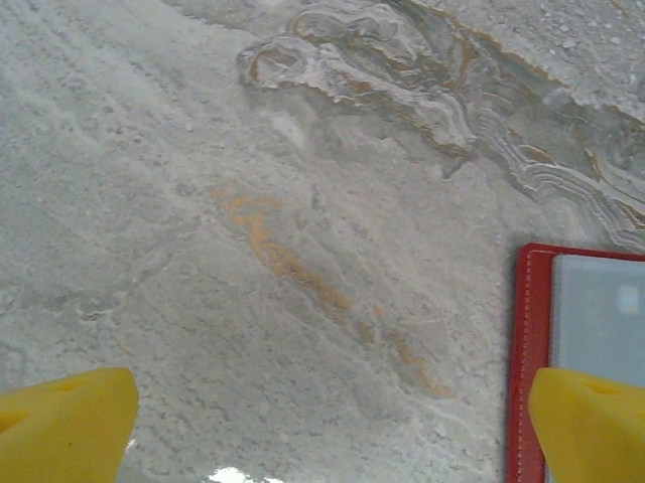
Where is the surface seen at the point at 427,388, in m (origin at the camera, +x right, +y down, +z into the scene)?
(0.040, 0.058, 0.156)

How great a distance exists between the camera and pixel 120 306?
15.0 cm

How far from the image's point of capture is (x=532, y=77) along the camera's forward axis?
0.570ft

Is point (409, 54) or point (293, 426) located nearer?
point (293, 426)

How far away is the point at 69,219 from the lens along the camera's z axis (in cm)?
15.2

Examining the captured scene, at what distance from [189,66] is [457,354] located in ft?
0.527

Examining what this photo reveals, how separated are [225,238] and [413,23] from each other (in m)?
0.124

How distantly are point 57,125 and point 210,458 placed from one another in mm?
143

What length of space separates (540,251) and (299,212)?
9.9cm

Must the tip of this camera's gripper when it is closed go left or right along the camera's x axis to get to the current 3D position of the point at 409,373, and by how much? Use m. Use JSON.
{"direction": "right", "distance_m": 0.031}

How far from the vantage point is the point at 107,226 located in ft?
0.503

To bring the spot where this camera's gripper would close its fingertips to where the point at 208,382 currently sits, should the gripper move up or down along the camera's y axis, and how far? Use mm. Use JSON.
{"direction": "down", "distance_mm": 19}

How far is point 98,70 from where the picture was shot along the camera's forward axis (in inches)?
6.28

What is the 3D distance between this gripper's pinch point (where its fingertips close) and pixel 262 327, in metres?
0.066

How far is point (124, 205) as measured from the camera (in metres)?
0.155

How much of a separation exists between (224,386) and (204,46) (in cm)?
13.8

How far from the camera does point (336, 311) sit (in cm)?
15.6

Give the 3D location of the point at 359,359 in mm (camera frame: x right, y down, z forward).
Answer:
(12, 46, 155)

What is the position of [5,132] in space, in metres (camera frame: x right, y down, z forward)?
(-0.127, -0.043, 0.154)

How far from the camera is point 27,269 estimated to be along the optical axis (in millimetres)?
149

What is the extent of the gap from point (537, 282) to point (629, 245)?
50 mm

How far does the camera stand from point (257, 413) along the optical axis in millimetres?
150

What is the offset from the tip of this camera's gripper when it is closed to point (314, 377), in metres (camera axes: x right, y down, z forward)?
(-0.006, 0.018, 0.060)
